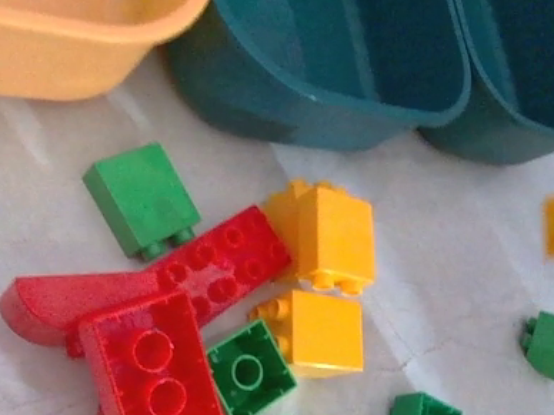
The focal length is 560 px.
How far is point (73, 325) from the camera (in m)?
0.18
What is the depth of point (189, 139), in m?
0.27
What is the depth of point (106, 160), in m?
0.22
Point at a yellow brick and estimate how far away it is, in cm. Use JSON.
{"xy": [314, 328], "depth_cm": 23.9}
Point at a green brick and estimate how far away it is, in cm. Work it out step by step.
Pixel: (137, 190)
Opposite edges: (117, 155), (167, 243)
Span in the image = √((167 − 117)² + (243 − 155)²) = 101 px
Actual span ≈ 4.0 cm
Depth = focal length × actual span / span in the image = 560 × 4.0 / 101 = 22.2 cm
